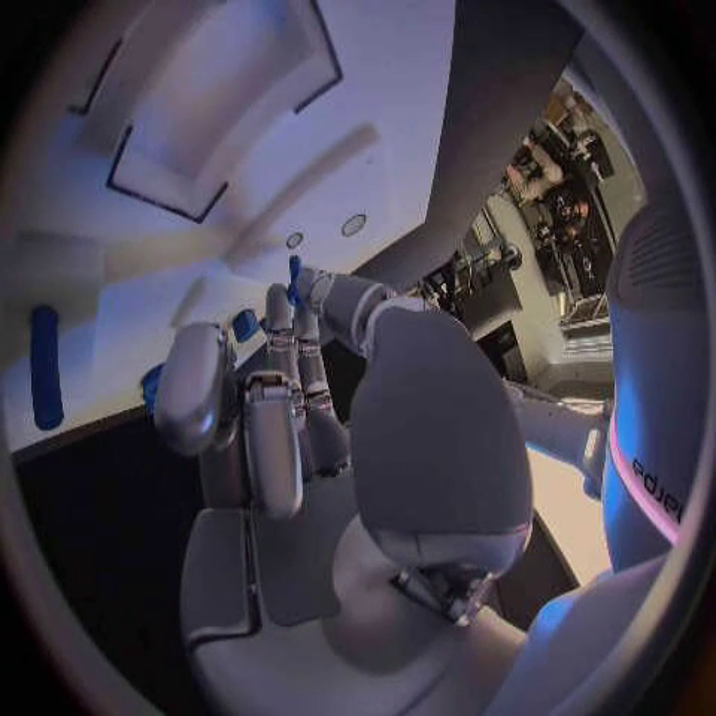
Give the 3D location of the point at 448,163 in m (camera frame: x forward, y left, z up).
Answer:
(0.138, -0.087, 0.142)

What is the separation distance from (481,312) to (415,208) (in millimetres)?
1451

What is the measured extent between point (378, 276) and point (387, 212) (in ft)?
0.571

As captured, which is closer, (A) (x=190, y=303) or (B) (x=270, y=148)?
(B) (x=270, y=148)

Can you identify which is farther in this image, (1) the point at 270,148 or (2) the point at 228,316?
(2) the point at 228,316

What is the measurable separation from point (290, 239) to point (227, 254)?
43mm

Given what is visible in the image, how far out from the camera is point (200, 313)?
13.1 cm

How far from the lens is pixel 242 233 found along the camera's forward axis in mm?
98

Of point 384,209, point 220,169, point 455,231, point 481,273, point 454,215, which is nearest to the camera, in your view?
point 220,169

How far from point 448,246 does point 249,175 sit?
0.471 m

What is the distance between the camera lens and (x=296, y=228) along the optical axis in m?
0.120

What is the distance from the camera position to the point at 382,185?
0.429ft

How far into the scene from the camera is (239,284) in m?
0.136

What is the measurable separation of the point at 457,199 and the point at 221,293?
11.14 inches

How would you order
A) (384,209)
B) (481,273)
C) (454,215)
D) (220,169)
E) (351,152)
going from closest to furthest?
(220,169), (351,152), (384,209), (454,215), (481,273)

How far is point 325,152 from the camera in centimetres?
8.3

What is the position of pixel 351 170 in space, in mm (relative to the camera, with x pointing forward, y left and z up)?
(103, 1, 91)

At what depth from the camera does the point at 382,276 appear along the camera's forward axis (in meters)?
0.356

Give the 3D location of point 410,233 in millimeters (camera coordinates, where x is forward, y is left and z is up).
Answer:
(247, -80, 135)

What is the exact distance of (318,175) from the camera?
0.302 ft

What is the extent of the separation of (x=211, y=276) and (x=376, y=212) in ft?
0.454

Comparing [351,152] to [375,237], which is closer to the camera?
[351,152]

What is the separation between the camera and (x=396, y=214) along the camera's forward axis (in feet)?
0.589
